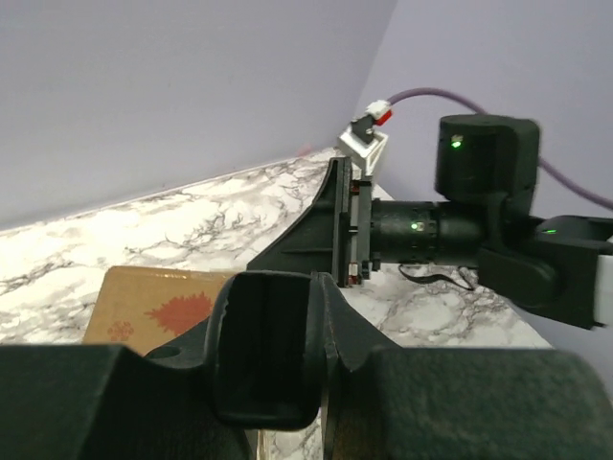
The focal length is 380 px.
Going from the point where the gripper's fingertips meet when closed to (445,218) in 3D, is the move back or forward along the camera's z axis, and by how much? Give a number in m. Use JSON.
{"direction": "forward", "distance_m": 0.144}

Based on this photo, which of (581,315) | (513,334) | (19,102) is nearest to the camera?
(581,315)

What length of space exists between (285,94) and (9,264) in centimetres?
44.7

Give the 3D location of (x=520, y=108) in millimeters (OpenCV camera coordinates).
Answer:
(301, -180, 530)

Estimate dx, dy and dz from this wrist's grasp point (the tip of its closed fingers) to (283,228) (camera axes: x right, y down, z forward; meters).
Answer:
(-0.034, -0.028, 0.442)

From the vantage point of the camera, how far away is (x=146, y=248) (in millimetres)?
501

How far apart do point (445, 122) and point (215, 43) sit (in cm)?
33.6

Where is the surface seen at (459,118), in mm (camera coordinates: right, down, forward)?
(115, -89, 286)

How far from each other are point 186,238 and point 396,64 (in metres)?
0.464

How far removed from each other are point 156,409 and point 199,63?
525 millimetres

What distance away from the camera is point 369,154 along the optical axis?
348 mm

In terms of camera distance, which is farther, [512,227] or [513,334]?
[513,334]

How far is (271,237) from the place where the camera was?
0.571 m

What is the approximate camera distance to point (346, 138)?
359mm

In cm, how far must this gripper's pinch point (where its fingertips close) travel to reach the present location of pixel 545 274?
18.0

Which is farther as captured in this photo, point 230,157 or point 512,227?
point 230,157

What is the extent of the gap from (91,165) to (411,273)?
48.4 centimetres

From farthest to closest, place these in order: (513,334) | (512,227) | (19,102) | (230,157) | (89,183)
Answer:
(230,157) → (513,334) → (89,183) → (19,102) → (512,227)

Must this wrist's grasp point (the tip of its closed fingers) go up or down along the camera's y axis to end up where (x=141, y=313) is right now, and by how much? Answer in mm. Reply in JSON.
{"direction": "down", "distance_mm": 46}

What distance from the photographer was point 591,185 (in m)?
0.493

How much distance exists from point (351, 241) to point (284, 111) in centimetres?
40.3

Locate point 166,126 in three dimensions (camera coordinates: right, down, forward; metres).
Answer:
(-0.198, -0.149, 0.516)

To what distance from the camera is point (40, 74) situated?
382 mm

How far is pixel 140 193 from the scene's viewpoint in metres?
0.562

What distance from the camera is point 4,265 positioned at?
43.4 centimetres

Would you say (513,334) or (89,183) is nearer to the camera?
(89,183)

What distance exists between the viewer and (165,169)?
565mm
